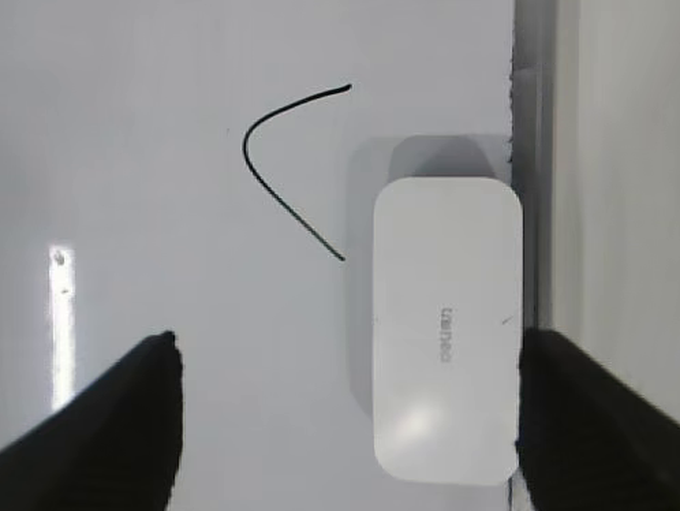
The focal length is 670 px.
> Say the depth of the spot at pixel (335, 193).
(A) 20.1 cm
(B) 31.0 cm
(B) 31.0 cm
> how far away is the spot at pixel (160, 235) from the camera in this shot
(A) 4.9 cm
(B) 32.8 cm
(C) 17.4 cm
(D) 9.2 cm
(B) 32.8 cm
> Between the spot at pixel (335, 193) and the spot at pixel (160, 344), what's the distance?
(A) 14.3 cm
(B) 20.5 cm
(B) 20.5 cm
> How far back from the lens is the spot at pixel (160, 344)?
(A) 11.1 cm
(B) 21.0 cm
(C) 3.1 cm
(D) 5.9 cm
(A) 11.1 cm
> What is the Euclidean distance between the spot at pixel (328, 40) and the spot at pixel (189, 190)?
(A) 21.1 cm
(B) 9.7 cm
(B) 9.7 cm
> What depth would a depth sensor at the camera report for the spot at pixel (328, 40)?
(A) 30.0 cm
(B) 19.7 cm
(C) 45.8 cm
(A) 30.0 cm
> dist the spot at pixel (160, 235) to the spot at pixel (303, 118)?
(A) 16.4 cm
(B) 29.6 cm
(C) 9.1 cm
(C) 9.1 cm
